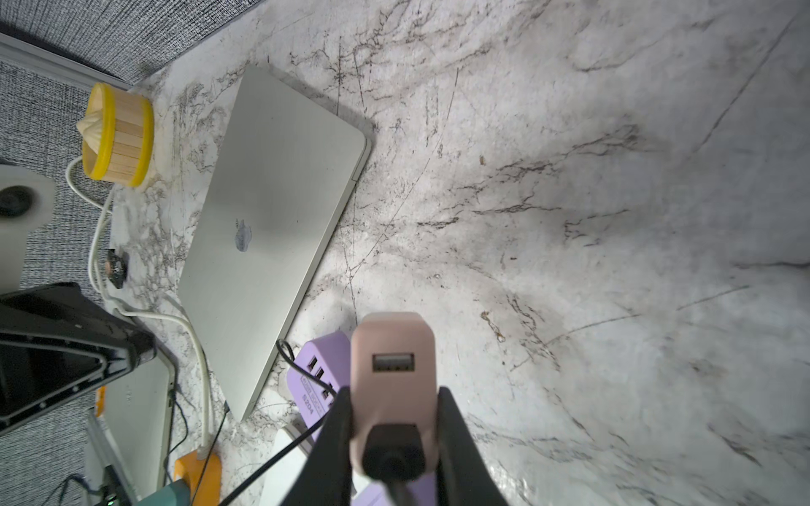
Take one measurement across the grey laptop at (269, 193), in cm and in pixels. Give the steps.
True size ≈ 29.4 cm
Opposite edges: (201, 343), (312, 102)
Apparent size = √((312 - 201)² + (343 - 102)²) = 265 px
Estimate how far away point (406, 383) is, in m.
0.084
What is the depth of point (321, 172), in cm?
24.0
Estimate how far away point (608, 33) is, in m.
0.145
